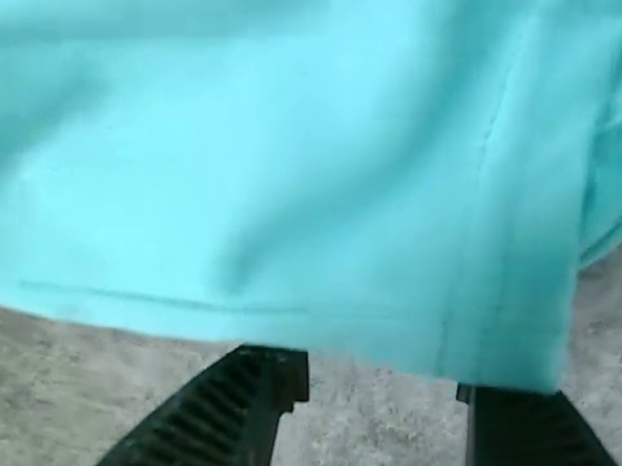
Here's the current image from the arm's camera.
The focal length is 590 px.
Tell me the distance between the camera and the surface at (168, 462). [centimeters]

Its depth is about 8.9 centimeters.

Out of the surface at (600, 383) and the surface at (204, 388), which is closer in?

The surface at (204, 388), by the look of it.

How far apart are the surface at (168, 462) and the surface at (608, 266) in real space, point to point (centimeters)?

About 10.2 centimeters, straight-line.

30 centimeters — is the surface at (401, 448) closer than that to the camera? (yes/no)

Yes.

